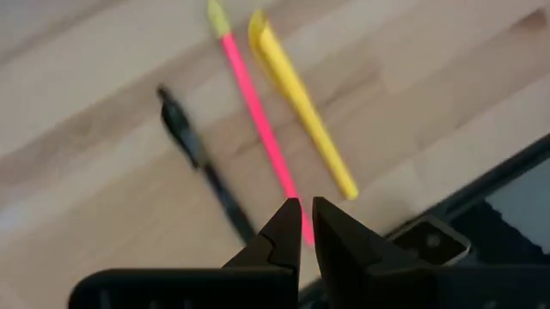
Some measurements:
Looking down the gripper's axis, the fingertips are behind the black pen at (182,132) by 7.8 cm.
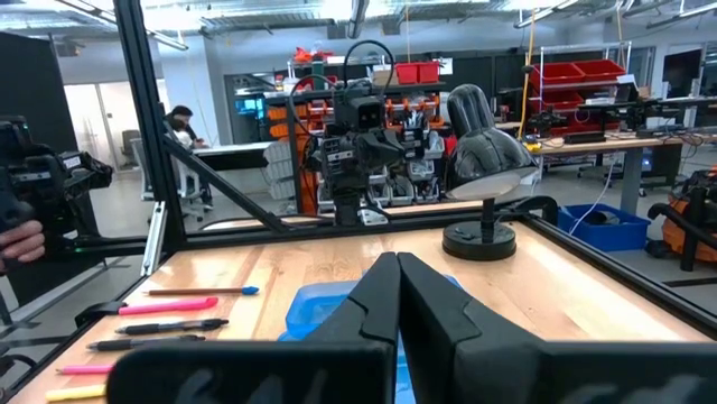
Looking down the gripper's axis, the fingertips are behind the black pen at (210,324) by 27.9 cm.
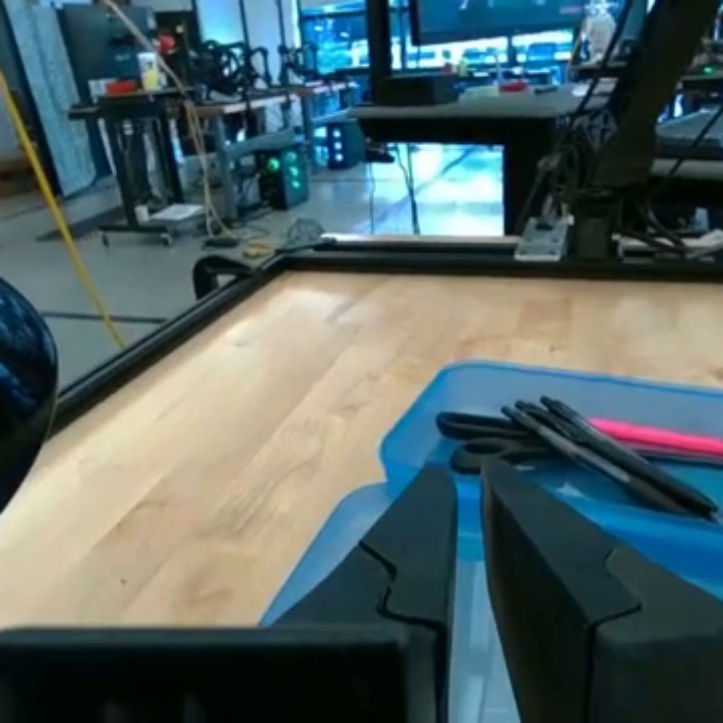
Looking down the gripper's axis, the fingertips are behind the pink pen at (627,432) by 27.0 cm.
